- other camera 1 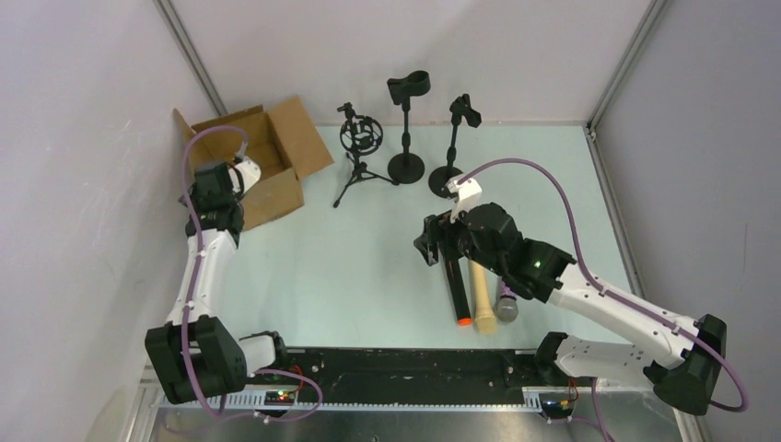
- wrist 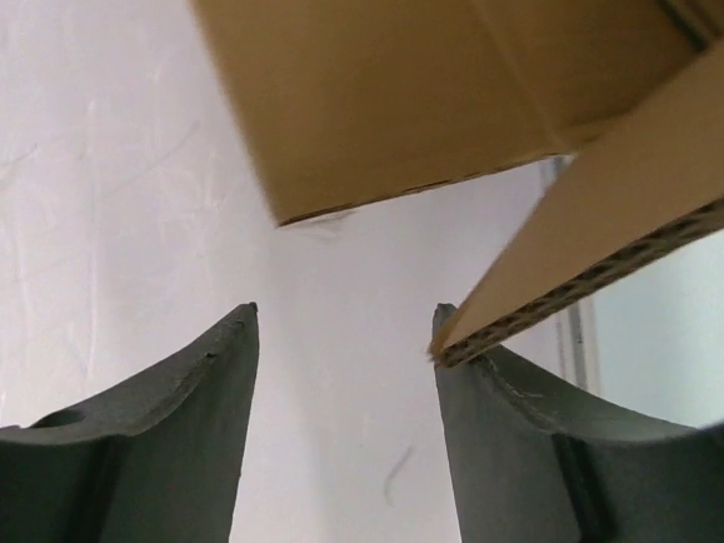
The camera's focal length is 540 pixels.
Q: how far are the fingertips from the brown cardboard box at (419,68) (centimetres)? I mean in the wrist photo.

7.6

